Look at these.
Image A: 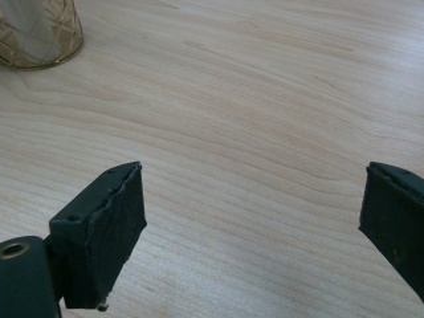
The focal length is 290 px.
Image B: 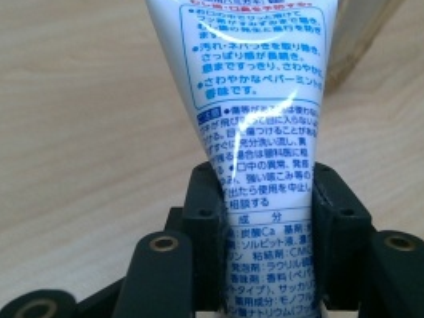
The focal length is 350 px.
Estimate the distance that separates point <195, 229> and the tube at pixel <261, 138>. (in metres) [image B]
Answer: 0.026
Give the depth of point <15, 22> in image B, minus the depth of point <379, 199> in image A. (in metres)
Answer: 0.175
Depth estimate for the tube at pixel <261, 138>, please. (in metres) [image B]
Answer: 0.082
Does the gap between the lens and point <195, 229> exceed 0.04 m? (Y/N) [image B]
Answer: Y
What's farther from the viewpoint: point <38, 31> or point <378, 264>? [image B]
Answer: point <38, 31>
